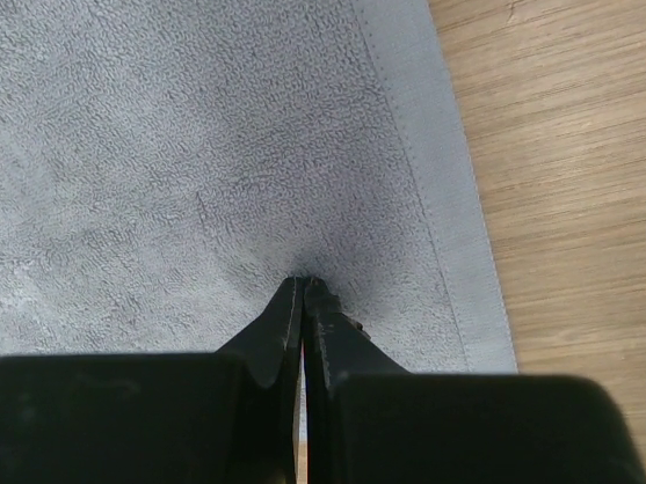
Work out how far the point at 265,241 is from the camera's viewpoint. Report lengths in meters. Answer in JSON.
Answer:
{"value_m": 0.142}
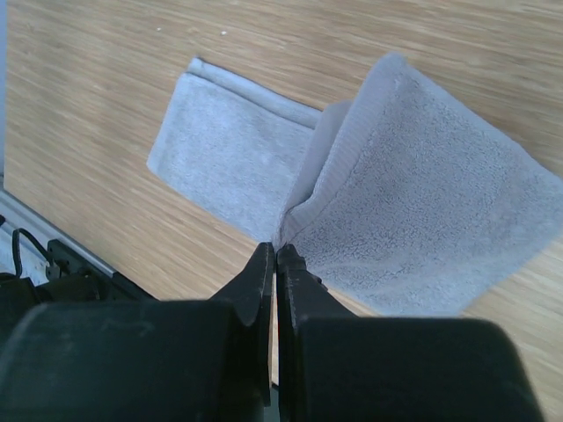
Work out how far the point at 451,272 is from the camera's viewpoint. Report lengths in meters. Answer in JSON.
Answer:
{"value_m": 0.243}
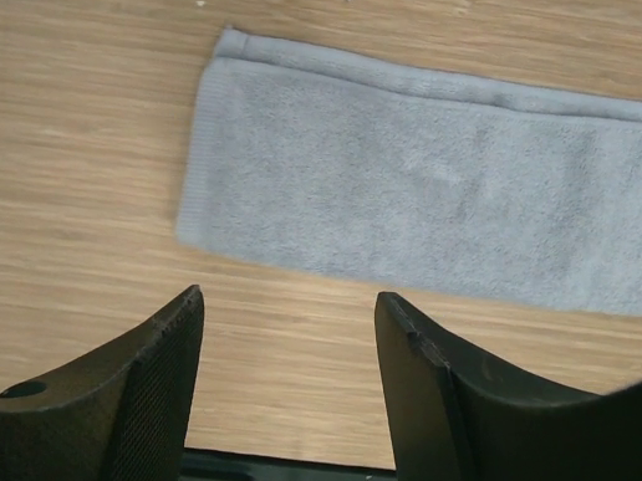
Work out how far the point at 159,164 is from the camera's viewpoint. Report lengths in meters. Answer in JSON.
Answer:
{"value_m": 0.292}
